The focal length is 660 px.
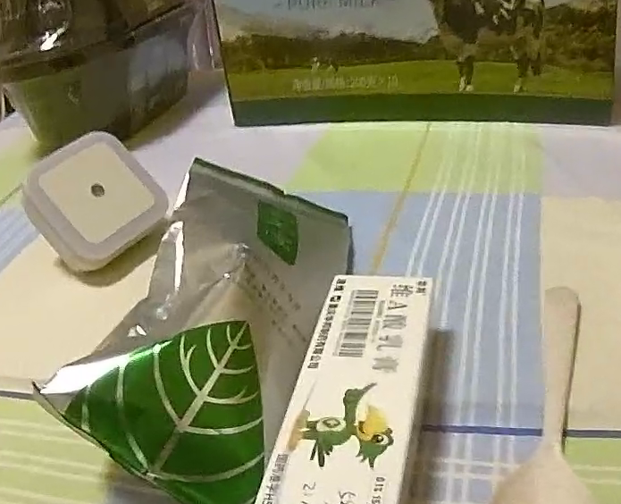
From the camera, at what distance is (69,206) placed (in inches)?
12.73

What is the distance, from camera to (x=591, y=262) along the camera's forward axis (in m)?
0.29

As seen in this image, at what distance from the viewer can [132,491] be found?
21.1cm

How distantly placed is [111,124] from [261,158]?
0.14 metres

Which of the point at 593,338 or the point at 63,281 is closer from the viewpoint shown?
the point at 593,338

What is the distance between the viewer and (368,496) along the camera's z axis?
0.17 metres

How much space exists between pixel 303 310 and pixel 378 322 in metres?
0.03

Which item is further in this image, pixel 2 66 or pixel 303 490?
pixel 2 66

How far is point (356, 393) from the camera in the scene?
0.20 m

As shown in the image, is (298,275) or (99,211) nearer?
(298,275)

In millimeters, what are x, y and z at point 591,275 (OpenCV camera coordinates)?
(126, 7, 282)

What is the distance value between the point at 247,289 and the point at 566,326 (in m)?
0.13

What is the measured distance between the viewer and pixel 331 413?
0.19 meters

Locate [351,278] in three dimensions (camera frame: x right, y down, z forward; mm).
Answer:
(15, 10, 252)

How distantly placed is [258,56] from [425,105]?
0.397 feet

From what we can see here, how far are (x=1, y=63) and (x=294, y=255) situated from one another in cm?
31.5

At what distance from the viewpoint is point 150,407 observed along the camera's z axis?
0.623 ft

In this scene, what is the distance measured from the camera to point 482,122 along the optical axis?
449mm

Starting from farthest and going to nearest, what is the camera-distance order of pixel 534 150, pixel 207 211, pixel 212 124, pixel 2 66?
pixel 212 124, pixel 2 66, pixel 534 150, pixel 207 211

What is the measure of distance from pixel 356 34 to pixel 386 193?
134 mm

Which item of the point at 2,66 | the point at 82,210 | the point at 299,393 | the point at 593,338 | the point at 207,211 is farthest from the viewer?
the point at 2,66

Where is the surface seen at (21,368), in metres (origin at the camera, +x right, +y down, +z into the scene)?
(-0.131, 0.049, 0.279)

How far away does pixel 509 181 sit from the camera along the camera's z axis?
1.212ft
